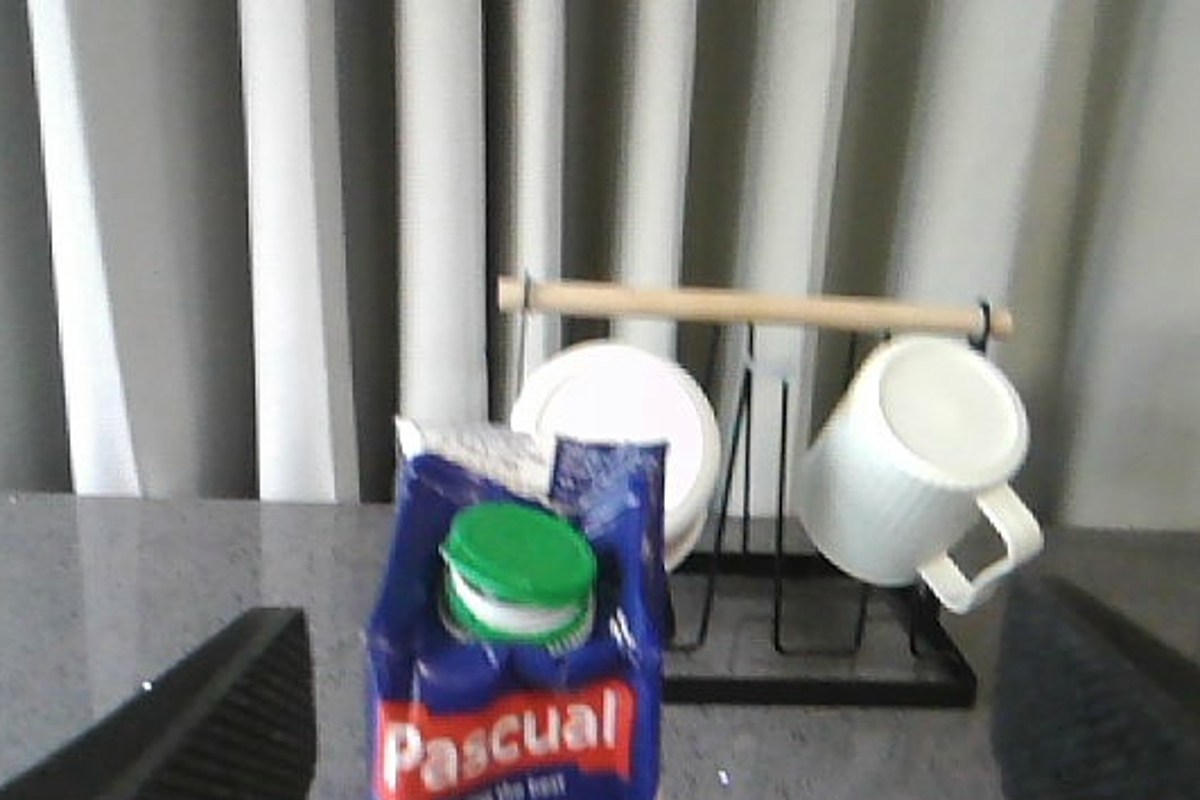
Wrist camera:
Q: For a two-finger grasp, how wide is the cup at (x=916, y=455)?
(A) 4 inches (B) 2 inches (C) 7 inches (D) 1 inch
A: A
